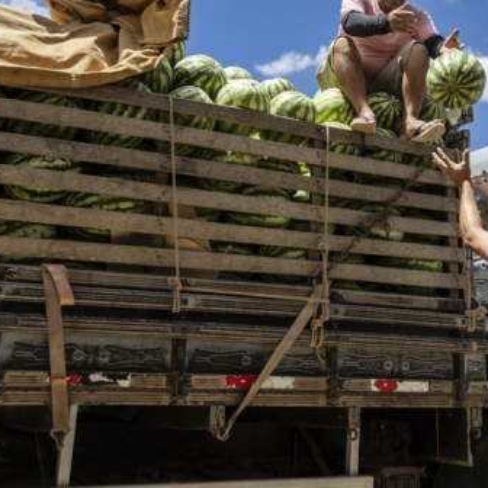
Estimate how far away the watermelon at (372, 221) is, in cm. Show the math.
Edges: (348, 230), (404, 237)
Actual size ~ 28.8 cm
Apparent size = sqrt((404 - 348)**2 + (237 - 230)**2) = 56 px
Focal length ~ 780 px
Distance from the camera = focal length * actual size / apparent size = 780 * 28.8 / 56 = 401.1 cm
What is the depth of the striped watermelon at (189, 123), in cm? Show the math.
Edges: (189, 85), (197, 157)
Actual size ~ 33.3 cm
Apparent size = sqrt((197 - 189)**2 + (157 - 85)**2) = 72 px
Distance from the camera = focal length * actual size / apparent size = 780 * 33.3 / 72 = 360.7 cm
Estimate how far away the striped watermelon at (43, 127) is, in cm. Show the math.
Edges: (5, 121), (78, 131)
Actual size ~ 31.2 cm
Apparent size = sqrt((78 - 5)**2 + (131 - 121)**2) = 74 px
Distance from the camera = focal length * actual size / apparent size = 780 * 31.2 / 74 = 328.9 cm
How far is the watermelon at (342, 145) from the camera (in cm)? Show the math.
Edges: (322, 123), (359, 153)
Actual size ~ 24.8 cm
Apparent size = sqrt((359 - 322)**2 + (153 - 123)**2) = 48 px
Distance from the camera = focal length * actual size / apparent size = 780 * 24.8 / 48 = 403.0 cm
